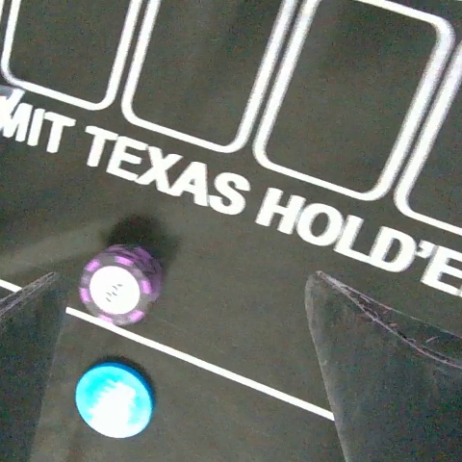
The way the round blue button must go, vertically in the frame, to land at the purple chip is up.
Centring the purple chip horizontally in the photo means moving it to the right.
